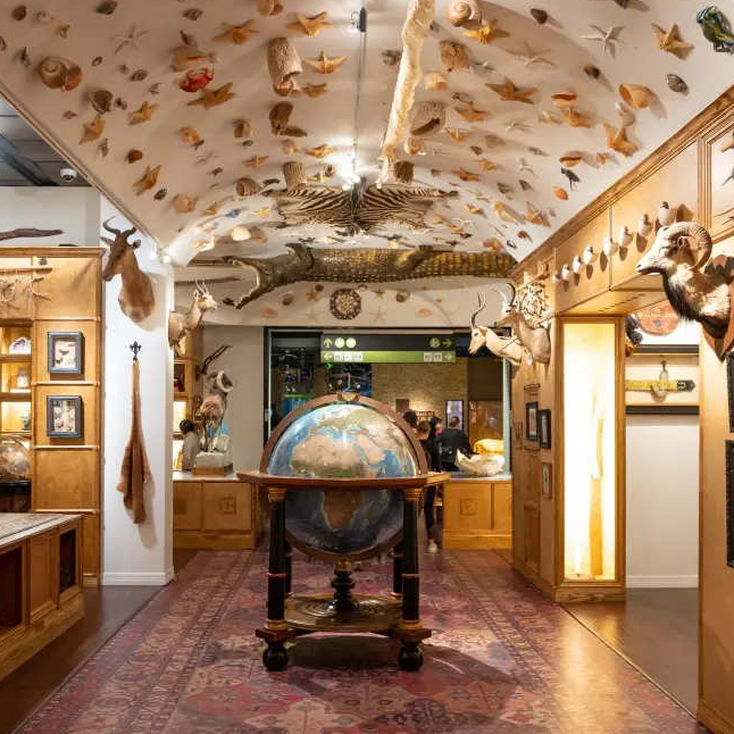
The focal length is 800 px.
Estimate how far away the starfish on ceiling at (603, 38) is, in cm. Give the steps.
Edge pixels: (583, 37), (616, 48)
Physical size: about 21.8 cm
Size in pixels = sqrt((616 - 583)^2 + (48 - 37)^2) = 35 px
Distance = focal length * physical size / size in pixels = 800 * 21.8 / 35 = 498.3 cm
